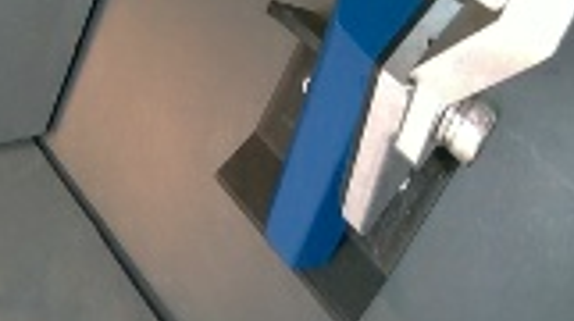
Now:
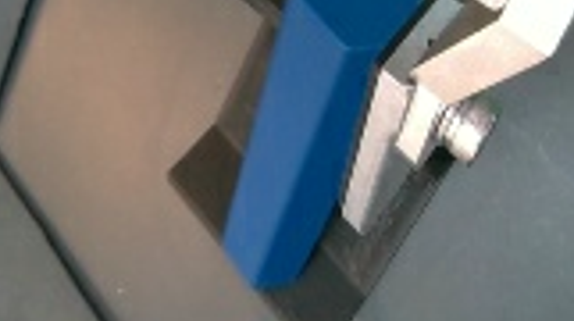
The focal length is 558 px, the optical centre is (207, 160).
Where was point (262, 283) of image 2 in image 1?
[299, 266]
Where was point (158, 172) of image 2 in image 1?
[205, 174]
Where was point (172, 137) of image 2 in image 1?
[216, 143]
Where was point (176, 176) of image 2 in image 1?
[221, 177]
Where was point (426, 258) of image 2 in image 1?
[438, 243]
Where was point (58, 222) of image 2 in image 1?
[110, 220]
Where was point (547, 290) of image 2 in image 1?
[540, 267]
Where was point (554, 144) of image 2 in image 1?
[544, 145]
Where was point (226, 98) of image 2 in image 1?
[265, 109]
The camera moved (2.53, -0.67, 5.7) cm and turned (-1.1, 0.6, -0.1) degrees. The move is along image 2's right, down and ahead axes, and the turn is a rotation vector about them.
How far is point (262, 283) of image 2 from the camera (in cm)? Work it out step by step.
Same point in image 1: (299, 266)
Lens distortion: small, but non-square pixels can throw off triangulation
Depth ≈ 29.8 cm
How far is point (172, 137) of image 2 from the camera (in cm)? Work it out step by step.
Same point in image 1: (216, 143)
Lens distortion: small
Corrected for the turn = (216, 143) rotated by (1.1, -0.6, 0.1) degrees = (210, 132)
Parallax in x = 210 - 172 = 38 px
Pixels from centre = 210 - 207 = 3 px
Depth = (focal length * move right - pixels from centre * move ahead) / parallax = (558 * 2.53 - 3 * 5.7) / 38 = (1411.74 - 17.1) / 38 = 1394.64 / 38 = 36.7 cm
